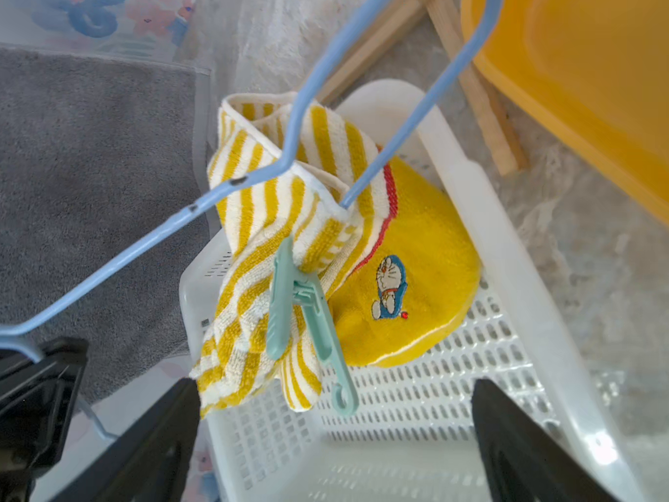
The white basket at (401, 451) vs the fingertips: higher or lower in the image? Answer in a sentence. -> The white basket at (401, 451) is lower in the image.
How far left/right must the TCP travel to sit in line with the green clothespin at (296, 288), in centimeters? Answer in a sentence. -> The horizontal offset in the image from the tool tip to the green clothespin at (296, 288) is 2.2 cm to the left.
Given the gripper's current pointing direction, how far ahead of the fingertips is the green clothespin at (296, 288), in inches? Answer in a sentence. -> Along the tool axis, the green clothespin at (296, 288) sits beyond the tool tip by 2.4 in.
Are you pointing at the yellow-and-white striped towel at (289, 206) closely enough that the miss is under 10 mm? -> no
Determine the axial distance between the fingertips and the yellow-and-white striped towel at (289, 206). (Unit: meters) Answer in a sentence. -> Along the tool axis, the yellow-and-white striped towel at (289, 206) sits beyond the tool tip by 0.086 m.
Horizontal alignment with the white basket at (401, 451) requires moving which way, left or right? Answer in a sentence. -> Compared with the jaws, the white basket at (401, 451) is off to the right.
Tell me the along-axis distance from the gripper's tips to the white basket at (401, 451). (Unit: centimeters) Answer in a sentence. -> The approach-axis offset between the TCP and the white basket at (401, 451) is 11.0 cm.
